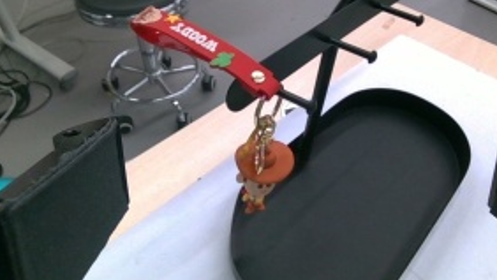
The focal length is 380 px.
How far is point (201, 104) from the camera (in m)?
1.391
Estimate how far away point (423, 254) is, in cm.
34.8
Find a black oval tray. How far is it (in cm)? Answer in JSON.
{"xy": [388, 272], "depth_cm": 33.5}
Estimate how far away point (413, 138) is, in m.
0.450
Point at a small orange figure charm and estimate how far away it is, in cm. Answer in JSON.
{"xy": [263, 166], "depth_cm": 26.0}
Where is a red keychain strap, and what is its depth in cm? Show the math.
Position in the image: (205, 53)
Endpoints: (202, 61), (215, 35)
Span in pixels = √((215 − 202)² + (61 − 35)²) = 29 px
True span ≈ 1.9 cm
Depth = focal length × true span / span in pixels = 380 × 1.9 / 29 = 24.9 cm
